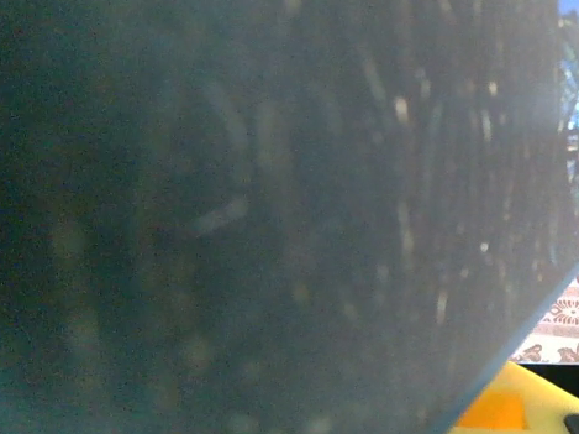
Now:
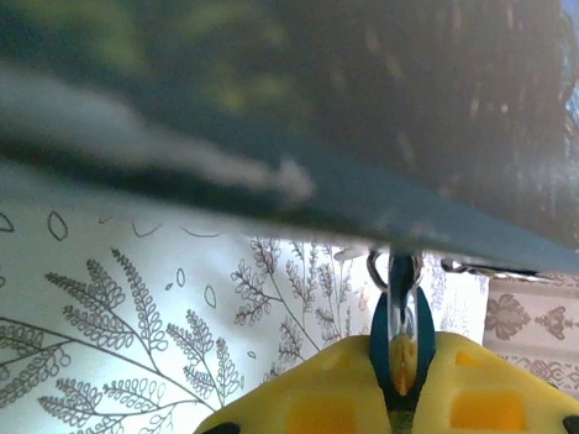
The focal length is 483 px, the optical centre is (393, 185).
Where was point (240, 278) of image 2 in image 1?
hidden
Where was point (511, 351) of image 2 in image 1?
hidden
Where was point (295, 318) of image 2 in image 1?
hidden
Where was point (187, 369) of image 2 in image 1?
hidden
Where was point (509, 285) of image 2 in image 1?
hidden
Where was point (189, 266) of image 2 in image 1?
hidden
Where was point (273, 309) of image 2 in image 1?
hidden
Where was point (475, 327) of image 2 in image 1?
hidden
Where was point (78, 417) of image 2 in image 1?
out of view
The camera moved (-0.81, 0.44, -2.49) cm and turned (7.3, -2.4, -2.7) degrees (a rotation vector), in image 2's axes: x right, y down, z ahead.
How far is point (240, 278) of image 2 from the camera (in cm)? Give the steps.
Same point in image 1: hidden, so can't triangulate
Estimated depth ≈ 13.9 cm
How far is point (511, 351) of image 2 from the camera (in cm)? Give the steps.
Same point in image 1: hidden, so can't triangulate
Estimated depth ≈ 66.5 cm
